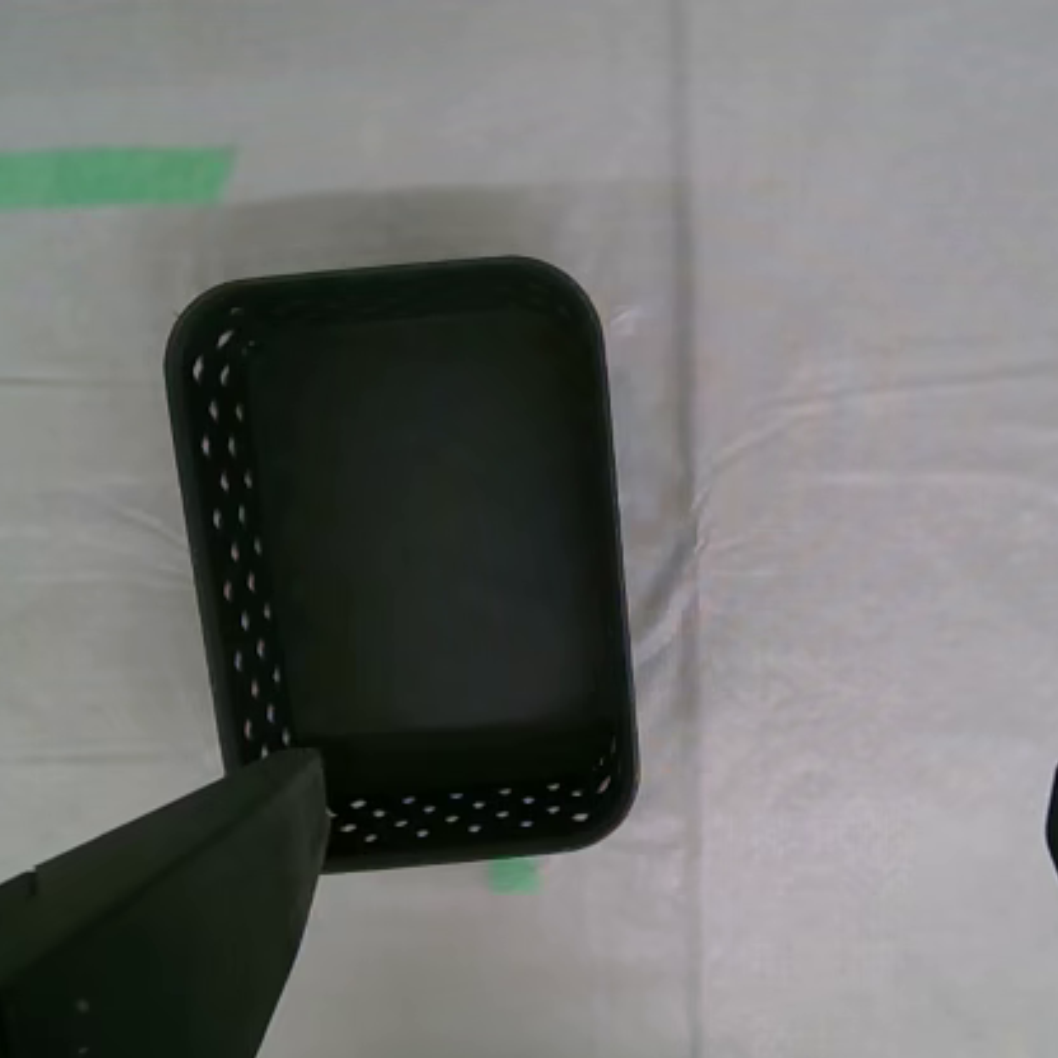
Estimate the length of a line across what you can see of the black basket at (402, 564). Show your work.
Real size ≈ 19.6 cm
Opposite edges: (376, 271), (429, 863)
Size in pixels = √((429 − 376)² + (863 − 271)²) = 594 px
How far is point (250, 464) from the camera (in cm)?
35.7
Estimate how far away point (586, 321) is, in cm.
31.4
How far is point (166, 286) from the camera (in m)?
0.355
